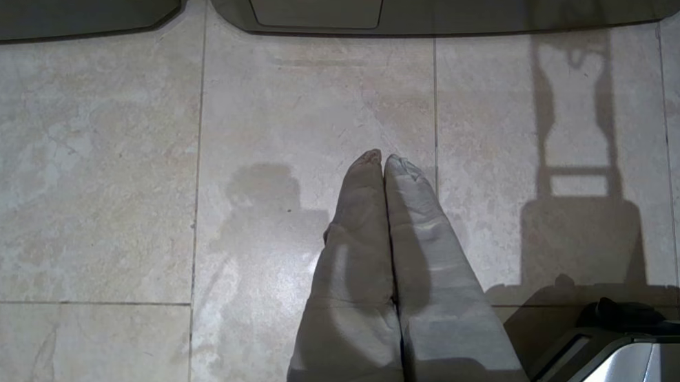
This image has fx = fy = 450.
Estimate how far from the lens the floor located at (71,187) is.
63.6 cm
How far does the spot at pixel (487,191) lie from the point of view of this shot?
63.6 cm
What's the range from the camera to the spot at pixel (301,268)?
62.5 cm
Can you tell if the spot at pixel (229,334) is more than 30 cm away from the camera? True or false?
true
